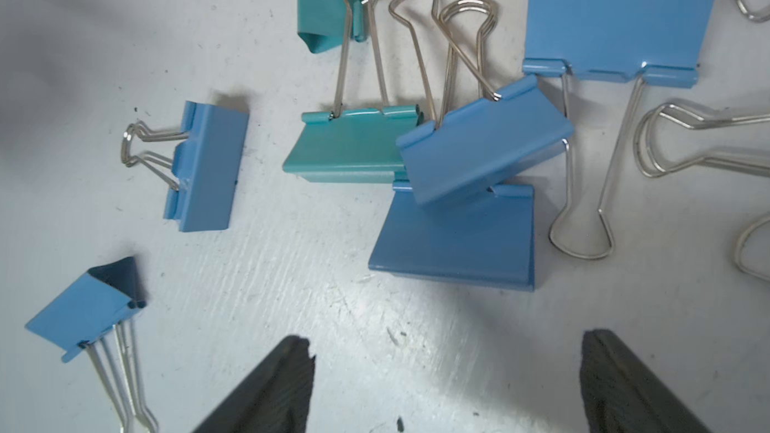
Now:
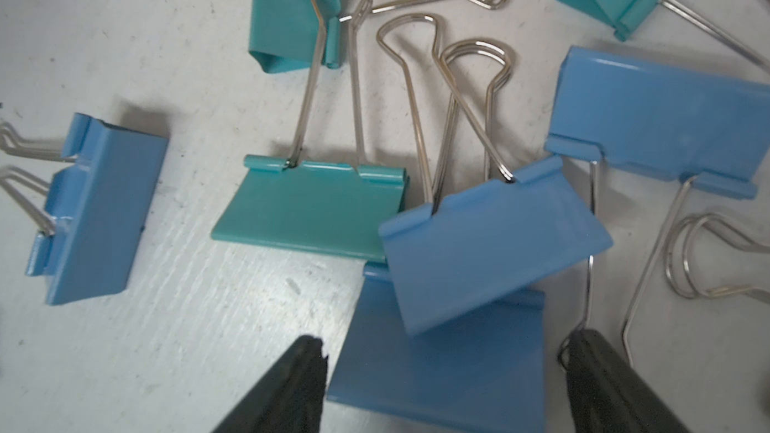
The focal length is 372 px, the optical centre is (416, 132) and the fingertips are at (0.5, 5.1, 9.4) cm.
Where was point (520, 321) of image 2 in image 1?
[515, 205]
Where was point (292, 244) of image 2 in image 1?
[340, 166]
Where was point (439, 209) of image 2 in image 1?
[441, 124]
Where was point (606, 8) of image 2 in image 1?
out of view
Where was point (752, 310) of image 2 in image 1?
[710, 178]
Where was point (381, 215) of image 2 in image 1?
[398, 134]
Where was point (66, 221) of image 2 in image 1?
[185, 182]
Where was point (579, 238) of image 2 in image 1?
[548, 129]
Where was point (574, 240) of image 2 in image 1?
[544, 131]
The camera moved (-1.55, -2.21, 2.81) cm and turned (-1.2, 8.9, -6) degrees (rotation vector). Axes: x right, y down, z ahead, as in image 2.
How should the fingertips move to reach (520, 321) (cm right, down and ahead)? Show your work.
Match in image 1: (515, 205)
Lens distortion: small
Without the rotation = (515, 205) rotated by (1.2, -8.9, 6) degrees = (448, 202)
Shift in y = 202 - 321 = -119 px
Pixels from centre = 202 - 132 = 70 px
Depth = (focal length * move down - pixels from centre * move ahead) / shift = (372 * (-2.21) - 70 * 2.81) / (-119) = (-822.12 - 196.7) / (-119) = -1018.82 / (-119) = 8.6 cm
Right of the camera: about 2.4 cm
Down from the camera: about 4.1 cm
From the fingertips = (right, down, depth) - fingertips = (2.4, 4.1, 8.6) - (0.5, 5.1, 9.4) = (1.9, -1.0, -0.8) cm
Between the fingers? maybe
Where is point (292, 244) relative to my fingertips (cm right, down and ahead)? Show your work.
Match in image 1: (340, 166)
Lens distortion: small
Without the rotation = (340, 166) rotated by (1.2, -8.9, 6) degrees = (275, 148)
Shift in y = 148 - 244 = -96 px
Pixels from centre = 148 - 132 = 16 px
Depth = (focal length * move down - pixels from centre * move ahead) / shift = (372 * (-2.21) - 16 * 2.81) / (-96) = (-822.12 - 44.96) / (-96) = -867.08 / (-96) = 9.0 cm
Right of the camera = (x - centre x) * depth / focal length = (292 - 416) * 9.0 / 372 = -3.0 cm
Down from the camera = (y - centre y) * depth / focal length = (244 - 132) * 9.0 / 372 = 2.7 cm
From the fingertips = (right, down, depth) - fingertips = (-3.0, 2.7, 9.0) - (0.5, 5.1, 9.4) = (-3.5, -2.4, -0.4) cm
Between the fingers? no
